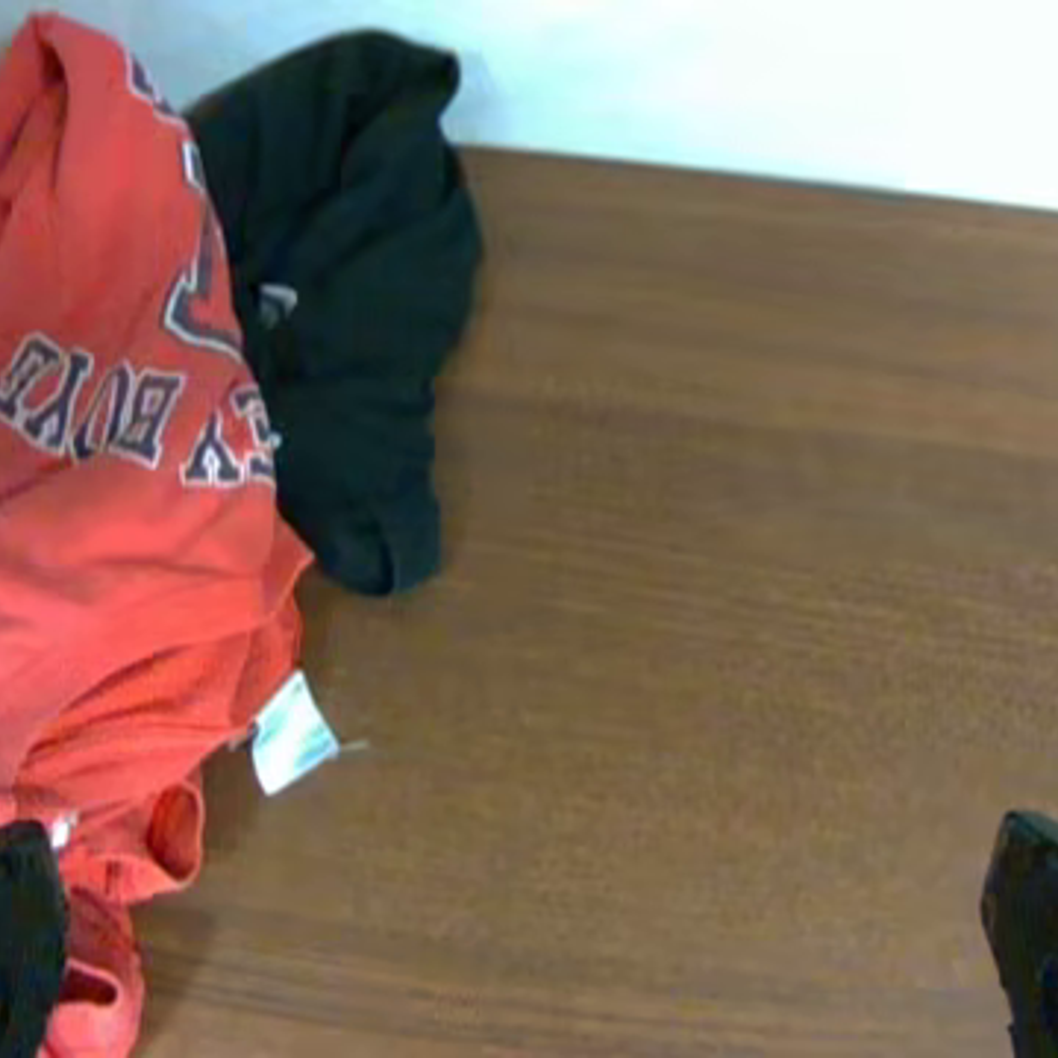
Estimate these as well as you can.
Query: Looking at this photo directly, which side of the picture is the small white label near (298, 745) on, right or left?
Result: left
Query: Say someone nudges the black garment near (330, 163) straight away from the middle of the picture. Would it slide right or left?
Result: left
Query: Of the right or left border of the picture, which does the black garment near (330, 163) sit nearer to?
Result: left
